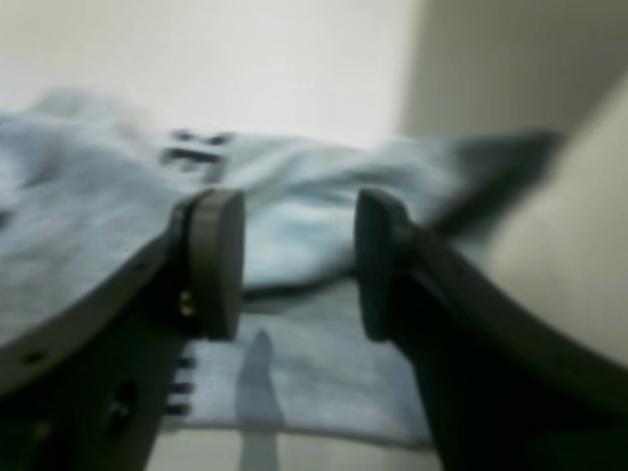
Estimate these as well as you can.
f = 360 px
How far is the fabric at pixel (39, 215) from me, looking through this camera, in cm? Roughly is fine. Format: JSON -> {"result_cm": 20}
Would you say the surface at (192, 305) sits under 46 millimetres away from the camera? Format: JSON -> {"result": false}
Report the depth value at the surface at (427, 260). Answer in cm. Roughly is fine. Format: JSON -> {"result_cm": 8}
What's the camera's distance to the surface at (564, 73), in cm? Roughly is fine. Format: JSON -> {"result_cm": 24}
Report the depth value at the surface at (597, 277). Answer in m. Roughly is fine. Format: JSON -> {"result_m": 0.21}
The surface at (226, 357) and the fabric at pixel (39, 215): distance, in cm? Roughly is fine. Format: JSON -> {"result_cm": 14}
